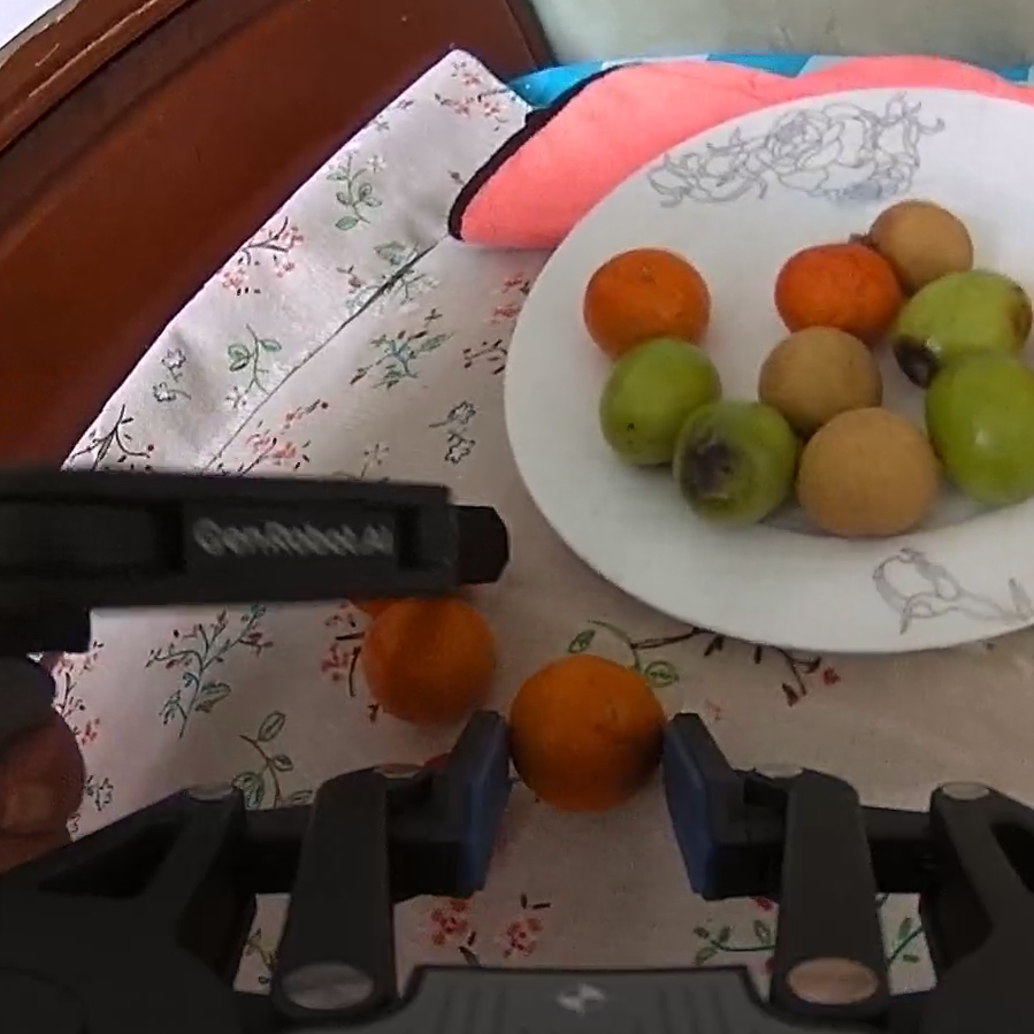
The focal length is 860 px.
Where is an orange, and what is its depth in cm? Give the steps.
Location: (588, 732)
Edges: (586, 653), (586, 812)
Apparent size = 812 − 653 = 159 px
Physical size ≈ 2.7 cm
Distance = focal length × physical size ÷ apparent size = 860 × 2.7 ÷ 159 = 14.6 cm
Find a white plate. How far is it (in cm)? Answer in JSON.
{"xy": [591, 519], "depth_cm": 20.3}
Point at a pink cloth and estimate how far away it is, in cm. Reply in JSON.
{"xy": [706, 93], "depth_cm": 29.1}
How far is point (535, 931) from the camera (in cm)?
16.2
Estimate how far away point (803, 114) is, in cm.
26.2
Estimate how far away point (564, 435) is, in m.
0.223
